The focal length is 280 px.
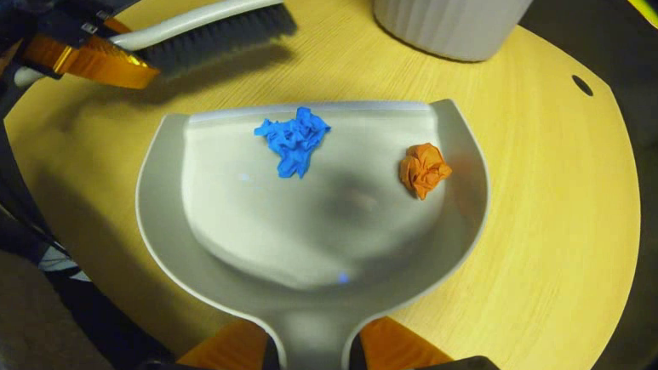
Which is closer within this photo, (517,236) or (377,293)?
(377,293)

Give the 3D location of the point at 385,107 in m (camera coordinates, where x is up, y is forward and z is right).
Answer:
(0.061, 0.179, 0.039)

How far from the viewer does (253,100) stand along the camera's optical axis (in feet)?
0.792

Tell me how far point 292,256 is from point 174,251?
0.069 m

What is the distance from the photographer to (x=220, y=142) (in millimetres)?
181

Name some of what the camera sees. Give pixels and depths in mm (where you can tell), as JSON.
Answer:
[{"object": "counter", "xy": [557, 214]}, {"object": "dustpan", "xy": [311, 214], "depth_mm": 168}, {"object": "blue wad", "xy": [294, 139], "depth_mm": 174}, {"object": "orange wad", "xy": [425, 168], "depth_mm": 166}]

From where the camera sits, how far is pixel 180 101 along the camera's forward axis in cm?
24.2

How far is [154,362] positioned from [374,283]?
119mm

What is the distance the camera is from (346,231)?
0.537 feet

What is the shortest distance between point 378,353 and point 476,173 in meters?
0.117

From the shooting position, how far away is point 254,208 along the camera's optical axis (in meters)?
0.168

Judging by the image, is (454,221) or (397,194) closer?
(454,221)

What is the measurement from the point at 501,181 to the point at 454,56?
172 mm

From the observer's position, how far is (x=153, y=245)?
0.381 ft

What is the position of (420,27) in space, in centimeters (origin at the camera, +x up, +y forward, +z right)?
(19.6, 24.1, 10.3)

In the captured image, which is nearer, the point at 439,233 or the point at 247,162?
the point at 439,233

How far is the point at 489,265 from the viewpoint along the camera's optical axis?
180 millimetres

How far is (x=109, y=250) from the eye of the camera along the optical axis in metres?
0.176
